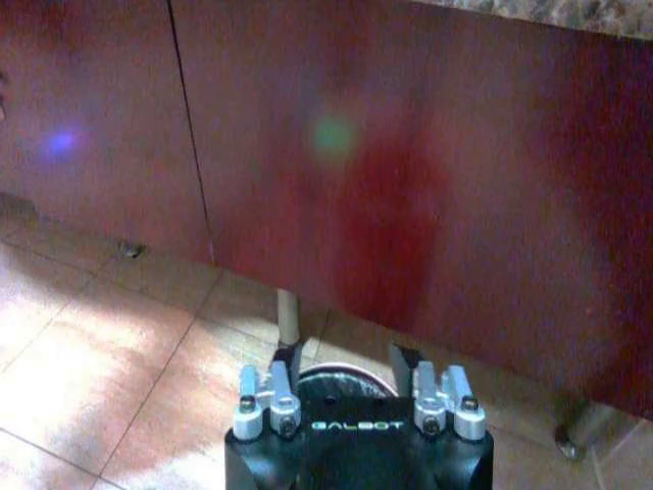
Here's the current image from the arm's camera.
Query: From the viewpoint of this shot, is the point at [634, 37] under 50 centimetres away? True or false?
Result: True.
